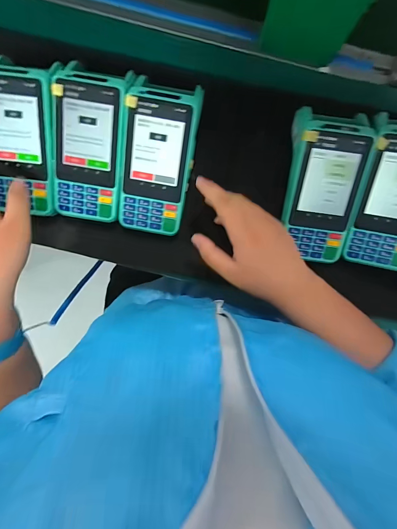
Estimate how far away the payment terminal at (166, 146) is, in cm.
31.8
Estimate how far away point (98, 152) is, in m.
0.293
